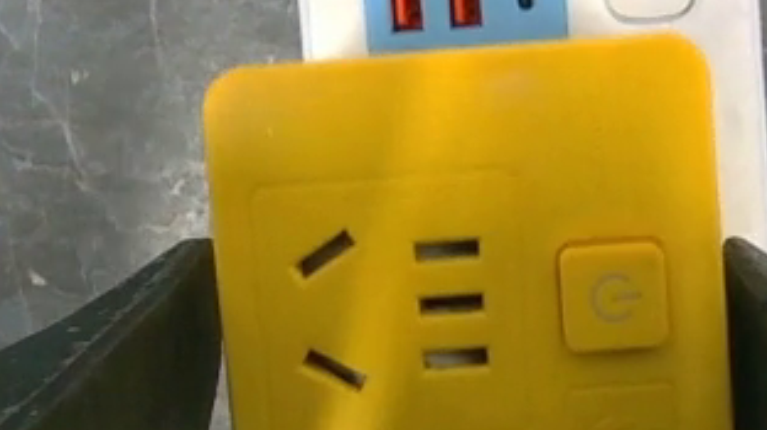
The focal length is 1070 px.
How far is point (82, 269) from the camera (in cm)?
21.5
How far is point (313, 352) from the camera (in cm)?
12.4
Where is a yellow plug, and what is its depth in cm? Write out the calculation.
Position in the image: (468, 187)
Endpoints: (223, 316), (721, 280)
Apparent size = √((721 − 223)² + (316 − 280)²) = 499 px
Actual size ≈ 5.8 cm
Distance = focal length × actual size / apparent size = 1070 × 5.8 / 499 = 12.4 cm
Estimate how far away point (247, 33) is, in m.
0.21
